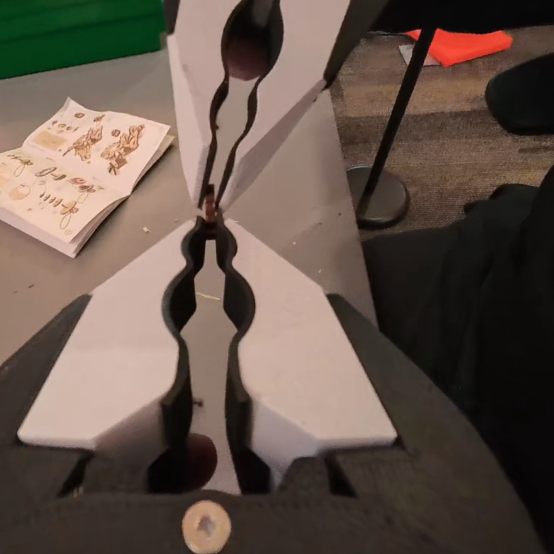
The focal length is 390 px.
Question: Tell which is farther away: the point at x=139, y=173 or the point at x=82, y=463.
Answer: Looks like the point at x=139, y=173.

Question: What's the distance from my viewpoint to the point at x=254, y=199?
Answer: Approximately 0.376 meters.

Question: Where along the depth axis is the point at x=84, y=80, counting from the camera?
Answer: Around 0.464 meters.

